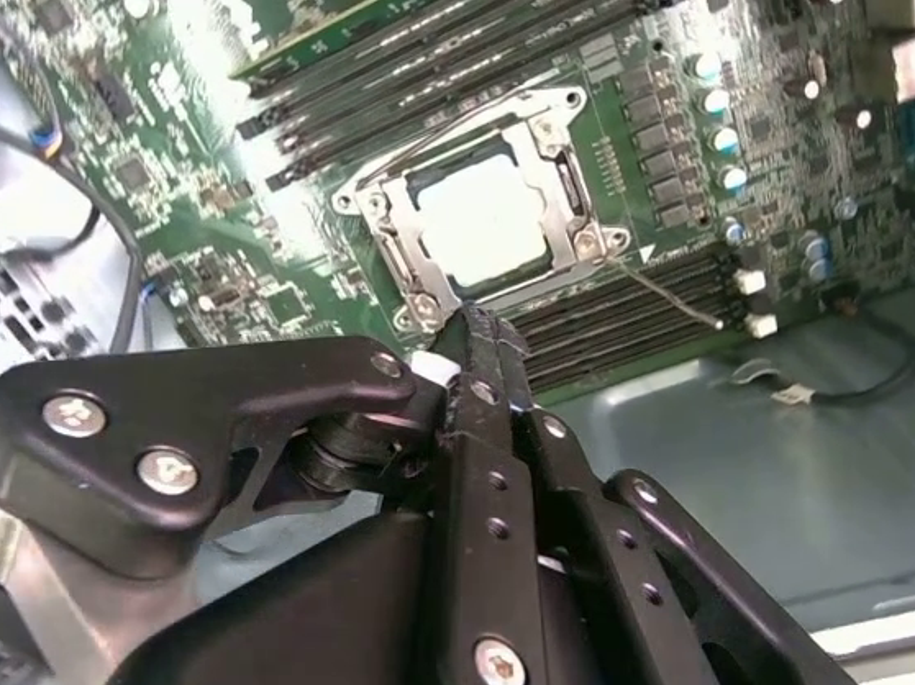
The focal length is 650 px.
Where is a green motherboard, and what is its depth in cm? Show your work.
Pixel: (299, 149)
Endpoints: (110, 197), (897, 197)
Size in the image = 897 − 110 = 787 px
Actual size ≈ 30.7 cm
Distance from the camera = focal length × actual size ÷ size in the image = 650 × 30.7 ÷ 787 = 25.4 cm
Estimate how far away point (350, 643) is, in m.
0.065
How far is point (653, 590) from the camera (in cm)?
8.4
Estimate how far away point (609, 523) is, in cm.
9.4
